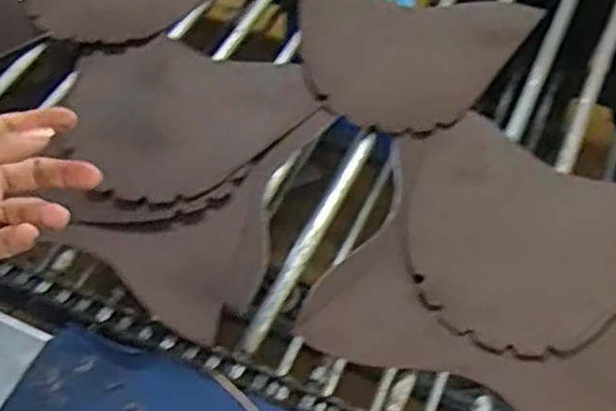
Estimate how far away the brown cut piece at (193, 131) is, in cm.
69.5
